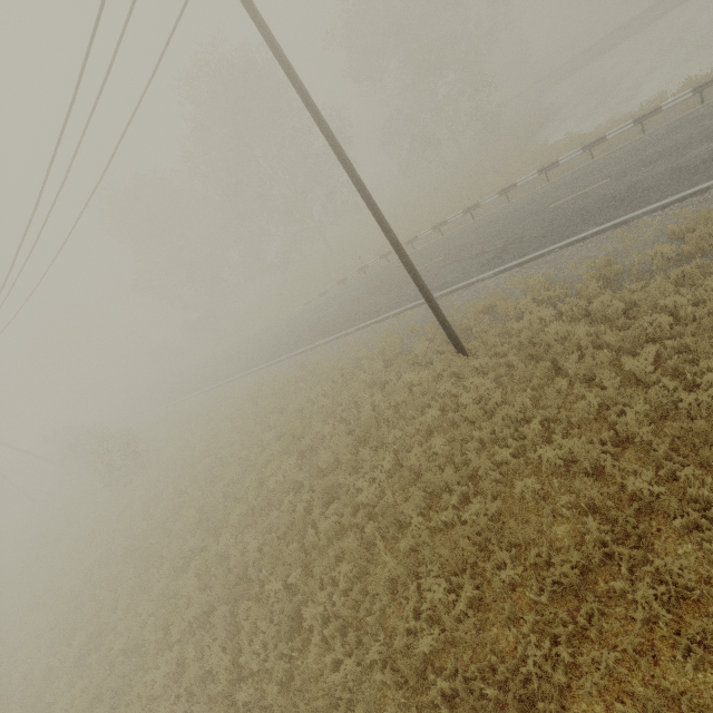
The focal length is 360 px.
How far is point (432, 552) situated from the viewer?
291 inches

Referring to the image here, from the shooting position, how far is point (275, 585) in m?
8.80

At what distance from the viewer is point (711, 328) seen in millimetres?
7387

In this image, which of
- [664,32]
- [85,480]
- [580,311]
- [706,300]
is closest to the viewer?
[706,300]

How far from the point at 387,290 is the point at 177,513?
588 inches

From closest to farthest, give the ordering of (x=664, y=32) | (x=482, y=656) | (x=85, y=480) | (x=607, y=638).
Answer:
(x=607, y=638) < (x=482, y=656) < (x=85, y=480) < (x=664, y=32)

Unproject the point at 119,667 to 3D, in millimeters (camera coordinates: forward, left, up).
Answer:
(10156, 6744, -8871)

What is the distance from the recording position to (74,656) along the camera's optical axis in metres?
11.8

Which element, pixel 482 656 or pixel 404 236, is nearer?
pixel 482 656

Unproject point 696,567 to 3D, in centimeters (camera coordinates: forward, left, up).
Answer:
(523, -499, -310)

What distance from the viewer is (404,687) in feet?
18.6

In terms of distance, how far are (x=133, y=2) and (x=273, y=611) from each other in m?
14.4

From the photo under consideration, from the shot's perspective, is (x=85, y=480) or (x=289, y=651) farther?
(x=85, y=480)

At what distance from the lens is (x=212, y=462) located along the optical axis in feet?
55.5

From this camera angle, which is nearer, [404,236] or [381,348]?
[381,348]

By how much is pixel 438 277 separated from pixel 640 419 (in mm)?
11651

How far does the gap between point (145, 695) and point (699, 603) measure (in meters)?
11.9

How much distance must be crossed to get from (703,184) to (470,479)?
11.8m

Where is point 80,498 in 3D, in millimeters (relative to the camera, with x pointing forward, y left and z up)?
(24594, 19022, -9799)

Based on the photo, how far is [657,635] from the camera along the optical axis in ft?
16.3
